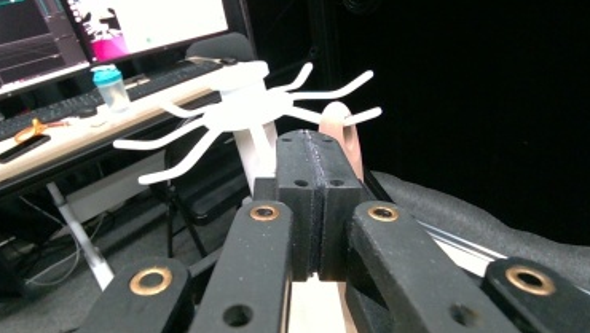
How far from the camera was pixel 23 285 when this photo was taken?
1344mm

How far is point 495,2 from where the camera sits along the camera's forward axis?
103.4 cm

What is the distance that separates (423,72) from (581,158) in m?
0.55

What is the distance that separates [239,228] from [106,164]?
71.67 inches

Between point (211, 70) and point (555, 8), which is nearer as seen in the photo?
point (555, 8)

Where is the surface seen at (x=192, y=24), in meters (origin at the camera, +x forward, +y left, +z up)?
(1.585, 0.481, 0.663)

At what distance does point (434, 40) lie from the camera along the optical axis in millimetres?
1214

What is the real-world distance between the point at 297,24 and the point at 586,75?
0.94m

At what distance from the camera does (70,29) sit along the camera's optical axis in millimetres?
1290

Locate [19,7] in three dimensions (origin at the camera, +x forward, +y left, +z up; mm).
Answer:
(1159, 966, 560)

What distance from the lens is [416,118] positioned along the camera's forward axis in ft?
4.66

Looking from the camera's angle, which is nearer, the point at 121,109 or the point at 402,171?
the point at 121,109

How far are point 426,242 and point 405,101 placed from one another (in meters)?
1.44

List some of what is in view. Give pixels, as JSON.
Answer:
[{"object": "hook prong", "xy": [342, 90]}]

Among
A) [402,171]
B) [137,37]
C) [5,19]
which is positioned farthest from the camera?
[402,171]

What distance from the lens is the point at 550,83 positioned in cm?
103.5

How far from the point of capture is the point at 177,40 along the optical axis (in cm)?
156.7

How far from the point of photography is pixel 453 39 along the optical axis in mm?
1167
